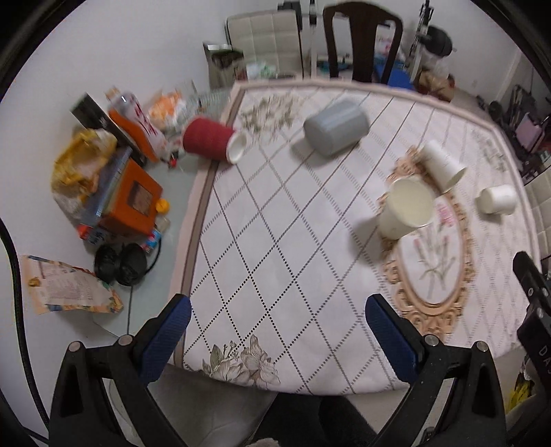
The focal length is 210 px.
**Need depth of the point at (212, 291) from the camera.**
About 31.8 centimetres from the camera.

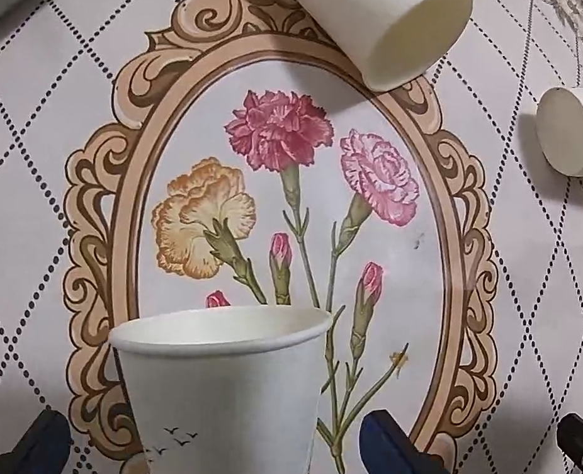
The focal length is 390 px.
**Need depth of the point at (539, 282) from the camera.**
About 19.3 centimetres from the camera.

